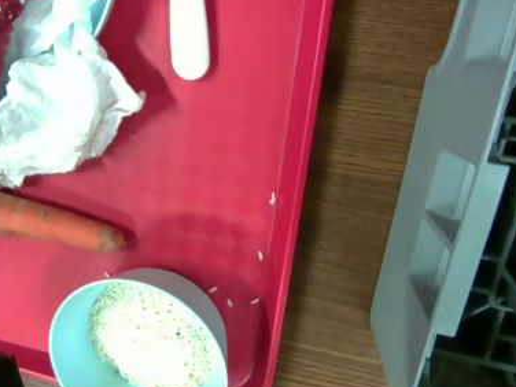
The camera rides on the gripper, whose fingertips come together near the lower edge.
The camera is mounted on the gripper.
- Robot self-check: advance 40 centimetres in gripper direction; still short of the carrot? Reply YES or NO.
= NO.
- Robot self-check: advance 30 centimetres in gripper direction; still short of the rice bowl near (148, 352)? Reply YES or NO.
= NO.
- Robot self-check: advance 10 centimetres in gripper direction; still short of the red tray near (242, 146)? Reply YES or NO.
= YES.
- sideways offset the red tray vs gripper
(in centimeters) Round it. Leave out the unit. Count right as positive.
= +1
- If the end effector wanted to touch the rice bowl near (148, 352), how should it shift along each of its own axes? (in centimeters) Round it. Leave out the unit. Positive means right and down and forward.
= -5, +15, +17
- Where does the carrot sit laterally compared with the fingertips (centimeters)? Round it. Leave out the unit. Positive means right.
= -14
